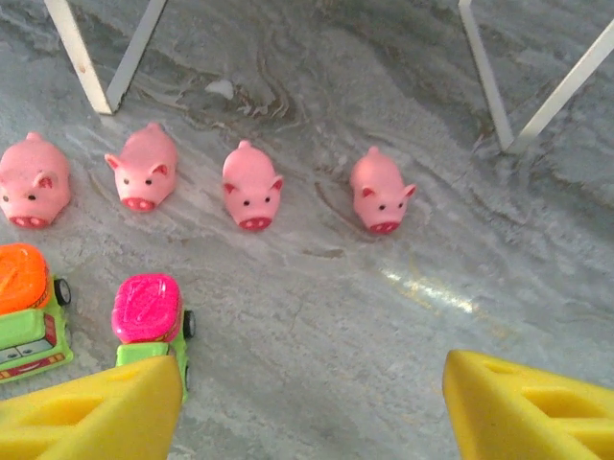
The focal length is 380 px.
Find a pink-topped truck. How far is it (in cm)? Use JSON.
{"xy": [152, 325], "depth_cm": 14.7}
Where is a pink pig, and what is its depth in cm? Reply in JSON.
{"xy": [146, 165], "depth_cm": 19.6}
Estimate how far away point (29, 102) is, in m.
0.24
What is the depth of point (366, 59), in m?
0.31
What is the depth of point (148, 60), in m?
0.28
